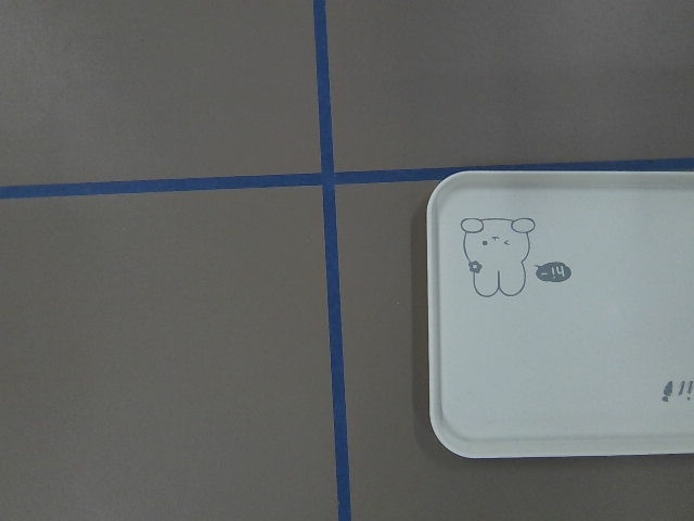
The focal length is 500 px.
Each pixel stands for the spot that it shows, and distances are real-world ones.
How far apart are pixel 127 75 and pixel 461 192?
0.282m

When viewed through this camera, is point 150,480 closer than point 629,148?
Yes

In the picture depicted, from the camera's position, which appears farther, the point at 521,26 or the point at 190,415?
the point at 521,26

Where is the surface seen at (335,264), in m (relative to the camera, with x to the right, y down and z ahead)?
(-0.009, 0.001, 0.398)

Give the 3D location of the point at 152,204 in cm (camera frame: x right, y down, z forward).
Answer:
(-15.3, -4.6, 39.6)

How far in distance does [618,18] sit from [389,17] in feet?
0.630

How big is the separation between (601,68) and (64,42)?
0.436m

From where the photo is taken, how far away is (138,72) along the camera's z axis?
40.1 cm

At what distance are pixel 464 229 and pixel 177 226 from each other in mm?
226

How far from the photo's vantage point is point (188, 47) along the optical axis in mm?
404

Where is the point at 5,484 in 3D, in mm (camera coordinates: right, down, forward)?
(-260, 168, 380)

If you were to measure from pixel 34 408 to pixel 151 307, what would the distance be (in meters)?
0.116

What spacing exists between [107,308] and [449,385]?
0.272 m

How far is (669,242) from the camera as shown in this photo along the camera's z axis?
0.407 metres

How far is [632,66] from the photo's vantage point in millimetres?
417

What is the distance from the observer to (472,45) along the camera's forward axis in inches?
16.26

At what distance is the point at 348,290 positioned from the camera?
39.8 centimetres

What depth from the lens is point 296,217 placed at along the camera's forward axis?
0.400 m

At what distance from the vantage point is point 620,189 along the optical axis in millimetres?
408

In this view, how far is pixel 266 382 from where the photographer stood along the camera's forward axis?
39.2 cm
